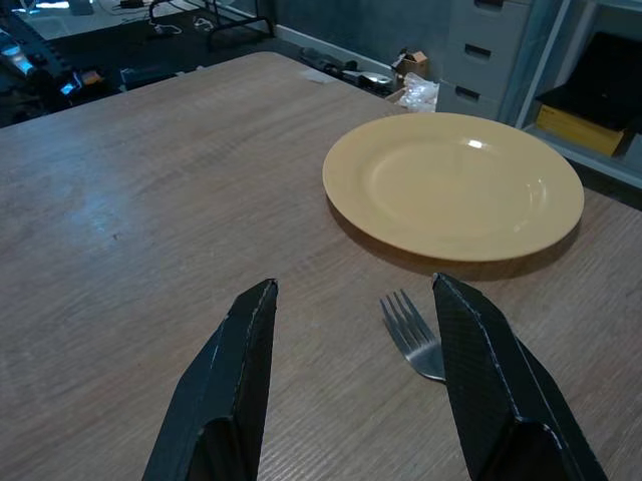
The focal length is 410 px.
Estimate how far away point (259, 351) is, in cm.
8.3
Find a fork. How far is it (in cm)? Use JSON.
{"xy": [411, 335], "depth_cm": 23.9}
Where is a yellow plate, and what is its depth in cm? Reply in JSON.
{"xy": [444, 185], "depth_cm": 34.0}
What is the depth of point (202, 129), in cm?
43.3
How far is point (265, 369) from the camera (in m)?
0.09
